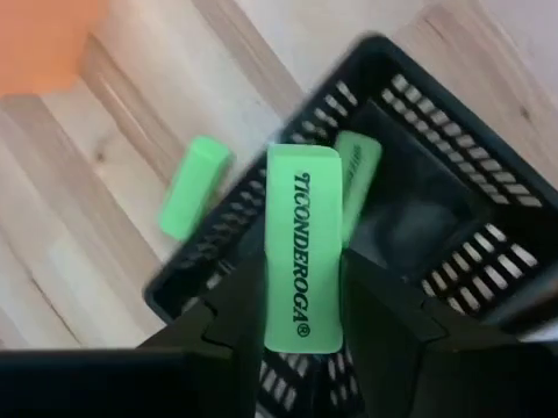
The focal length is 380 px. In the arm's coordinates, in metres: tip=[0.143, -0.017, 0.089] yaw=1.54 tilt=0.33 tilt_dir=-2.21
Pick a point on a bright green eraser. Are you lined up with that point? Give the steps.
Bright green eraser: pixel (302, 232)
Spot straight below the gripper: (309, 271)
Error right in the image ~ 0.000 m
Error up in the image ~ 0.013 m
Image right, in the arm's axes = (cos(yaw), sin(yaw)) = (cos(1.54), sin(1.54)) = (0.031, 1.000)
Image up, in the arm's axes = (-sin(yaw), cos(yaw)) = (-1.000, 0.031)
Move = error right * image right + error up * image up = 0.000 * (0.031, 1.000) + 0.013 * (-1.000, 0.031) = (-0.013, 0.000) m
Goal = tip + move = (0.143, -0.017) + (-0.013, 0.000) = (0.130, -0.017) m
Distance to move = sqrt((-0.013)**2 + 0.000**2) = 0.013 m
Lined up (within 0.02 m)? 0.013 < 0.02, so yes
